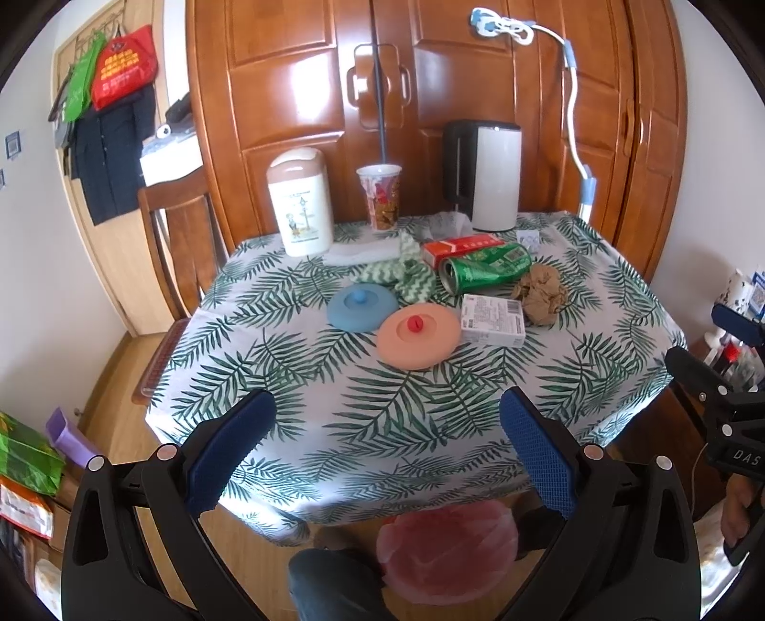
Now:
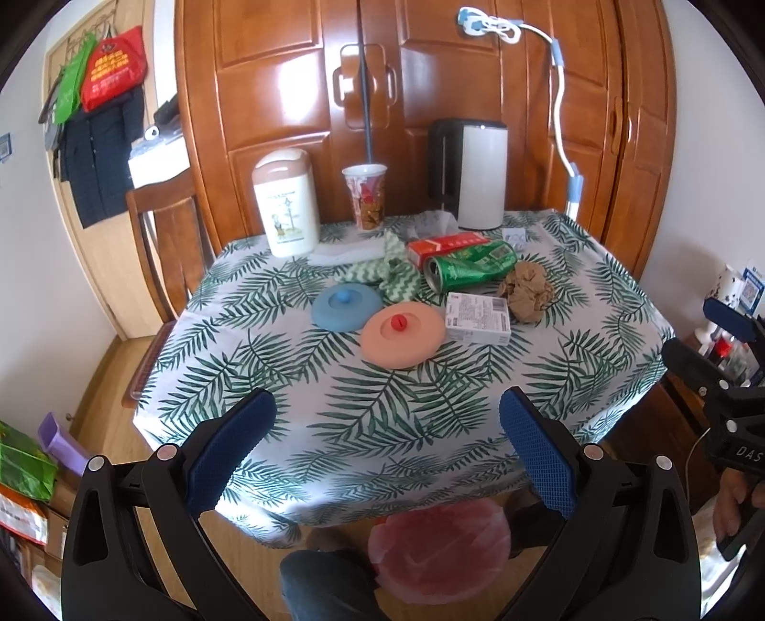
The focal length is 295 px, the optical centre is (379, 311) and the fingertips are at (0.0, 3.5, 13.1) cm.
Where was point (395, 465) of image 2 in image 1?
[408, 465]
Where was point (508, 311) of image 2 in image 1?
[522, 314]
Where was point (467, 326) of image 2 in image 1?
[482, 328]
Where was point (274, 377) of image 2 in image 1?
[290, 376]
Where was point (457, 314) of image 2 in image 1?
[472, 315]
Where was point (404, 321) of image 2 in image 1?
[420, 323]
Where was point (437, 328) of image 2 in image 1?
[452, 330]
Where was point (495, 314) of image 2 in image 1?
[509, 316]
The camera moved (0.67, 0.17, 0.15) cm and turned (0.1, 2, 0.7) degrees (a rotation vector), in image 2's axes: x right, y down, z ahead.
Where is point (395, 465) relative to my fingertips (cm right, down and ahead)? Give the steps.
Match in image 1: (408, 465)
Lens distortion: too large to triangulate
Estimated depth ≈ 33.6 cm
Right of the camera ≈ 2.0 cm
Down from the camera ≈ 19.4 cm
Offset = (right, down, depth) - fingertips = (2.0, 19.4, 33.6) - (0.0, 3.5, 13.1) = (2.0, 15.9, 20.5) cm
Would closing now pinch that exact spot? no
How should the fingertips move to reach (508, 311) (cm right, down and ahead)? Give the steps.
Match in image 1: (522, 314)
Lens distortion: small
With the camera's turn undone = (522, 314) rotated by (-0.1, -2, -0.7) degrees = (510, 313)
Disparity in x = 510 - 508 = 2 px, too small to triangulate
Estimated depth ≈ 34.2 cm
Right of the camera ≈ 15.9 cm
Down from the camera ≈ 0.0 cm
Offset = (right, down, depth) - fingertips = (15.9, 0.0, 34.2) - (0.0, 3.5, 13.1) = (15.9, -3.5, 21.1) cm
Would closing now pinch that exact spot? no
